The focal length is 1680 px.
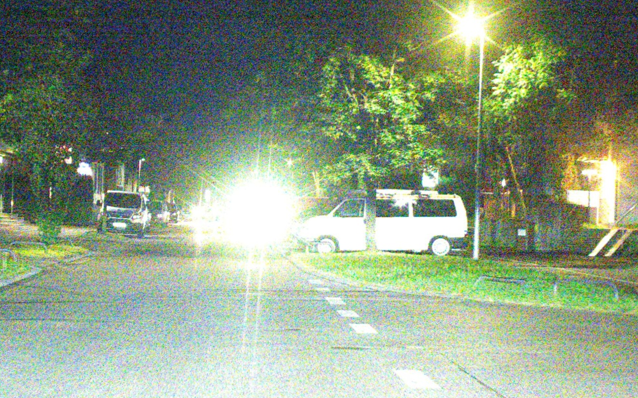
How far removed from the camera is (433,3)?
145 ft

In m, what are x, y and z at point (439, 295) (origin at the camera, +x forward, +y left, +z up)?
(28.05, -2.01, -1.61)

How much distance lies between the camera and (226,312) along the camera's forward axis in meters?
23.1

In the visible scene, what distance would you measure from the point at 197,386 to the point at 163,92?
5158 cm

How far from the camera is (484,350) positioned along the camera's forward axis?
1779 centimetres

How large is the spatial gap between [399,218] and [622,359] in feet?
105

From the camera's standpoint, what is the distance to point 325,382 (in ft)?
47.1

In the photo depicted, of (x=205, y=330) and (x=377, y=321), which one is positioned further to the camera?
(x=377, y=321)

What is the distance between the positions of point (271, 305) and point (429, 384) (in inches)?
431

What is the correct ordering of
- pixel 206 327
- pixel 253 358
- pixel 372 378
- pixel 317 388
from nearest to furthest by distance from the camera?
pixel 317 388 < pixel 372 378 < pixel 253 358 < pixel 206 327

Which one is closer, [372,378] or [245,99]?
[372,378]

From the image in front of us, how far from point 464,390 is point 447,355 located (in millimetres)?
3260

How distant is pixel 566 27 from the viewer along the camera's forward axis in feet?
131

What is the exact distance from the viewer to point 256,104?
48.1m

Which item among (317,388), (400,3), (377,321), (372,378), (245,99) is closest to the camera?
(317,388)

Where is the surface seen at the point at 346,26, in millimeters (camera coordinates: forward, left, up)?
(48540, -786, 4941)

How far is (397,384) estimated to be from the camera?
14.3m

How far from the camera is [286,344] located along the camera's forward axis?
18.1 metres

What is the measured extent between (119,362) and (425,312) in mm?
8598

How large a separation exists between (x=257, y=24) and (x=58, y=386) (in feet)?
115

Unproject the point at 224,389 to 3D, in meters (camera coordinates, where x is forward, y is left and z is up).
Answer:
(13.53, 0.76, -1.53)

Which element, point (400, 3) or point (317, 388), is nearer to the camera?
point (317, 388)

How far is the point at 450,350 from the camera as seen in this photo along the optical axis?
17702mm
